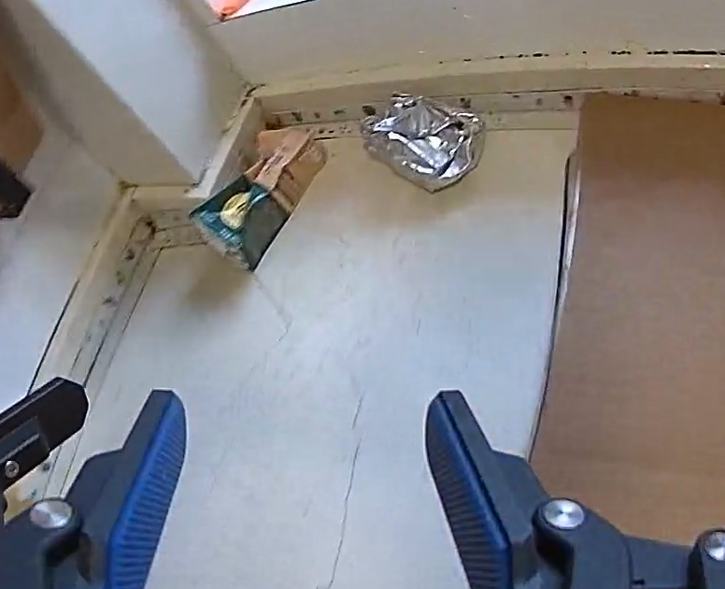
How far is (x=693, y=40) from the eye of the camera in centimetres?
30.2

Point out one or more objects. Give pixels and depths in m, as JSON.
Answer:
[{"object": "carton", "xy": [257, 198], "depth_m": 0.393}, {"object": "foil", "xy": [423, 140], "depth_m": 0.366}, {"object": "brown cutting board", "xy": [687, 320], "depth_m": 0.273}]

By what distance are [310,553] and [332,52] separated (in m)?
0.341

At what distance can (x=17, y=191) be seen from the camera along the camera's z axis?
0.311 metres

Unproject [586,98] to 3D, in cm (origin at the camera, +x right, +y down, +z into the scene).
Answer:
(15.7, -13.1, 35.7)

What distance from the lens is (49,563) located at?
2.61 inches

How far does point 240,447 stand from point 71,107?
0.267m

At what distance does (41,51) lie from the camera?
0.304 m

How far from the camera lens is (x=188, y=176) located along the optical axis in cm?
41.4

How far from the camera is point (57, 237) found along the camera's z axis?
0.399 metres

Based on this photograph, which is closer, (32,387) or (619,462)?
(619,462)

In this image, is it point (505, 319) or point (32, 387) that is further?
point (32, 387)

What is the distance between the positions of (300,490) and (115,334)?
21.3 centimetres

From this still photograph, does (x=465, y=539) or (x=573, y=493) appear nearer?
(x=465, y=539)

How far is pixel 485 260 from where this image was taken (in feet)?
1.136

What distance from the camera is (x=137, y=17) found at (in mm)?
339

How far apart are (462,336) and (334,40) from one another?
0.757ft

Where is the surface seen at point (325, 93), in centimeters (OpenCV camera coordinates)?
(-2.7, -15.5, 42.6)
